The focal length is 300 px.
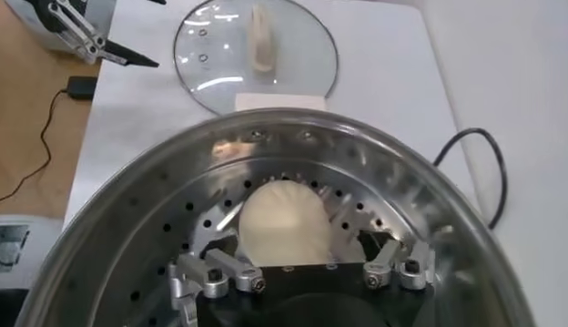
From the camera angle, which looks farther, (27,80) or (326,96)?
(27,80)

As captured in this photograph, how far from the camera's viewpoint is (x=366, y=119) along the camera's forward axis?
0.50 m

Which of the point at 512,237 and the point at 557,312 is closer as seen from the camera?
the point at 557,312

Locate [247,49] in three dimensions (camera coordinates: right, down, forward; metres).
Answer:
(-0.062, -0.192, 0.510)

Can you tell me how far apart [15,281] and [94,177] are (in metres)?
0.60

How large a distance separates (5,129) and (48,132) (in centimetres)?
14.5

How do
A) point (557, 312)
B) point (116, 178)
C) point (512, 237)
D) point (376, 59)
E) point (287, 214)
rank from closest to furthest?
point (116, 178) → point (287, 214) → point (557, 312) → point (512, 237) → point (376, 59)

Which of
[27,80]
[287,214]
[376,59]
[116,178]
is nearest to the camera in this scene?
[116,178]

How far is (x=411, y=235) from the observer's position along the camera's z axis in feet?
0.87

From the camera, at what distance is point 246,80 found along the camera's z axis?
488 mm

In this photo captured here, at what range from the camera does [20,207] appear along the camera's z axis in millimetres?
1006

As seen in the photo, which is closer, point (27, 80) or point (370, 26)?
point (370, 26)

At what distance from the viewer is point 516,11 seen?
16.53 inches

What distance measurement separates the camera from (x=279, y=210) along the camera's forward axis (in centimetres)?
22.0

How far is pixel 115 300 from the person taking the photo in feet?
0.68

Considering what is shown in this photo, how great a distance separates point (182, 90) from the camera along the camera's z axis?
473 mm

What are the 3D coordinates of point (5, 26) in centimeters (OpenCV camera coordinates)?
(-118.2, -57.9, 127.8)

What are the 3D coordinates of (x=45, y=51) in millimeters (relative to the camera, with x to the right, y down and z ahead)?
(-1009, -472, 1262)

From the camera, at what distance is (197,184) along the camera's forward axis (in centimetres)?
25.9

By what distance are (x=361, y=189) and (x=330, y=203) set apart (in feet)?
0.10

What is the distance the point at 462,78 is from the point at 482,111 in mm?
76

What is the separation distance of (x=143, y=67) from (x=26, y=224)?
0.67 meters

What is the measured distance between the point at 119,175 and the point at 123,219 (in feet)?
0.17
